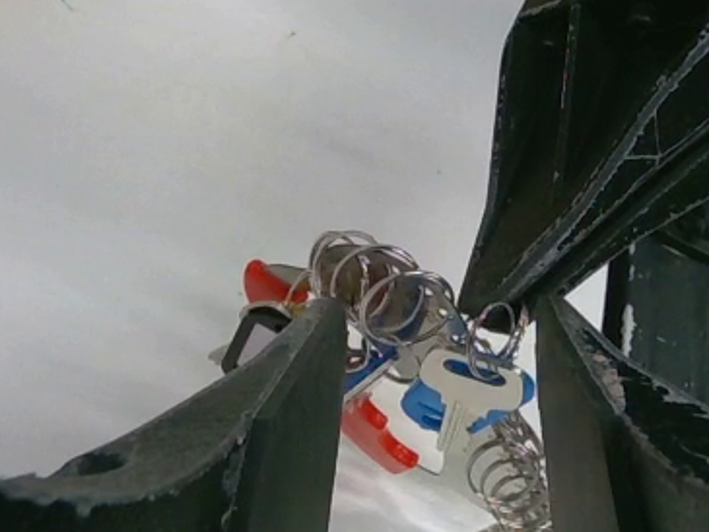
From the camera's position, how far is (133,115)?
34.8 centimetres

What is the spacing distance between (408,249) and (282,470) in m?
0.27

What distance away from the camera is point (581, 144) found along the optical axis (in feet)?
0.56

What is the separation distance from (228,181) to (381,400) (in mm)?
119

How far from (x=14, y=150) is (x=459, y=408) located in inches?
9.05

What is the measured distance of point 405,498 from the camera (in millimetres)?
305

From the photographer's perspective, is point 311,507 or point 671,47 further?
point 671,47

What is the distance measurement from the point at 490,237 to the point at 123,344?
169 millimetres

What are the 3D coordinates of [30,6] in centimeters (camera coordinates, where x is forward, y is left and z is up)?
(35.8, 14.8, 11.9)

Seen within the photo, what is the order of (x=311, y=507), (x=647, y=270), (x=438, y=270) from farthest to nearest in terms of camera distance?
(x=647, y=270)
(x=438, y=270)
(x=311, y=507)

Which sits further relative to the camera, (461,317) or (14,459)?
(14,459)

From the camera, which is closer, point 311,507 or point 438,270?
point 311,507

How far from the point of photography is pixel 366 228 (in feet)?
1.18

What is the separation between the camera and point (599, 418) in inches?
3.33

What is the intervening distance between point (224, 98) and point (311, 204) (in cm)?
6.8

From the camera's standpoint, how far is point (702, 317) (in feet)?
1.31

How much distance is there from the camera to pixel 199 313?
314 mm

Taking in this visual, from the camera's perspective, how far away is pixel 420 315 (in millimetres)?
178

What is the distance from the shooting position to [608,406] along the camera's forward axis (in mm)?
87

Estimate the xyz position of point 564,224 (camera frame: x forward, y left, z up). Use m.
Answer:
(0.162, -0.046, 0.009)

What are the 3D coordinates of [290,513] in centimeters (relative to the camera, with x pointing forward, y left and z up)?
(9.6, 0.8, -3.0)

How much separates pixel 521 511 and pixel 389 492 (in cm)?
7.4

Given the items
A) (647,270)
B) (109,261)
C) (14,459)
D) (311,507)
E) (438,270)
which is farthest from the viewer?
(647,270)
